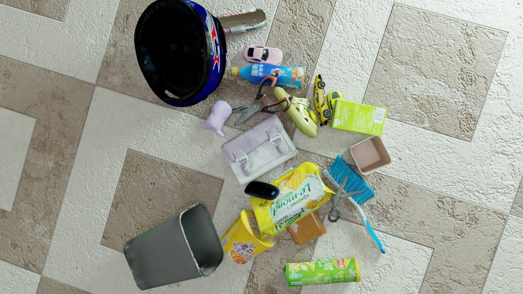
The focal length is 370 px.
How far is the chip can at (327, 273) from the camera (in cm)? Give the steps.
Edge pixels: (284, 274), (359, 269)
Actual size across the view ≈ 22.3 cm
Size in the image = √((359 - 284)² + (274 - 269)²) = 75 px
Distance = focal length × actual size / size in the image = 370 × 22.3 / 75 = 110.0 cm
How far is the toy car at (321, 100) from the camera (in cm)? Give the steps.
Edge pixels: (315, 77), (327, 124)
Actual size across the view ≈ 14.3 cm
Size in the image = √((327 - 315)² + (124 - 77)²) = 49 px
Distance = focal length × actual size / size in the image = 370 × 14.3 / 49 = 108.0 cm
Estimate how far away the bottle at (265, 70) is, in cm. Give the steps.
Edge pixels: (231, 71), (304, 77)
Actual size across the view ≈ 22.2 cm
Size in the image = √((304 - 231)² + (77 - 71)²) = 73 px
Distance = focal length × actual size / size in the image = 370 × 22.2 / 73 = 112.5 cm
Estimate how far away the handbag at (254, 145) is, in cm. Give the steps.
Edge pixels: (230, 166), (286, 133)
Actual size across the view ≈ 19.7 cm
Size in the image = √((286 - 230)² + (166 - 133)²) = 65 px
Distance = focal length × actual size / size in the image = 370 × 19.7 / 65 = 112.1 cm
